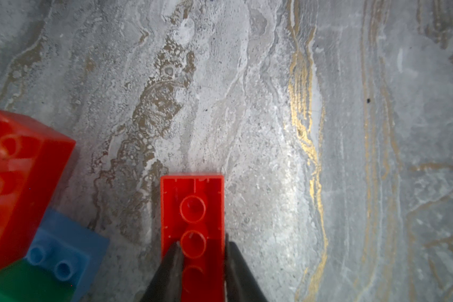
How much should the claw move across and up or down to aim at the blue brick at (67, 249)?
[a] right 7 centimeters / up 0 centimeters
[b] left 7 centimeters / up 0 centimeters
[b] left 7 centimeters / up 0 centimeters
Checking: how far is the blue brick at (67, 249) from my camera right now?
[a] 9 centimeters
[b] 6 centimeters
[c] 14 centimeters
[d] 21 centimeters
[a] 9 centimeters
Which direction, left or right, aligns the end effector with the green brick at (21, 293)?
[a] right
[b] left
[b] left
Please tell me the depth of the green brick at (21, 293) as seen from the camera.
[a] 15 centimeters
[b] 8 centimeters
[b] 8 centimeters
